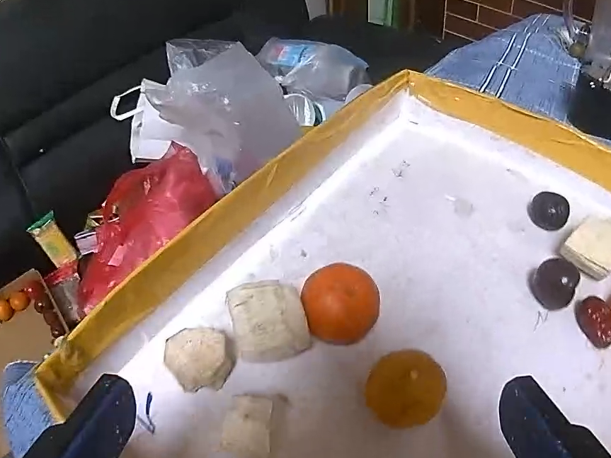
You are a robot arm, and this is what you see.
**Question:** Seen from the camera, does the shallow tray at pixel <569, 134> have to move closer or farther to get over to the duller yellow-orange fruit at pixel <406, 387>?
**Answer:** closer

**Question:** The red date: which way does the duller yellow-orange fruit at pixel <406, 387> have to move to get there, right or left?
**Answer:** right

**Question:** With the bright orange at pixel <341, 302> as the goal, is the required motion of the shallow tray at pixel <569, 134> to the left or to the right in the image?
**Answer:** left

**Question:** In the camera view, which way is the duller yellow-orange fruit at pixel <406, 387> from the pale block at pixel <596, 245>: left or right?
**Answer:** left

**Question:** Which direction on screen, down or up, brings the red date to the pale block at pixel <596, 245>?
**Answer:** up

**Question:** If someone slid the duller yellow-orange fruit at pixel <406, 387> over to the bright orange at pixel <341, 302>, would it travel up or down in the frame?
**Answer:** up

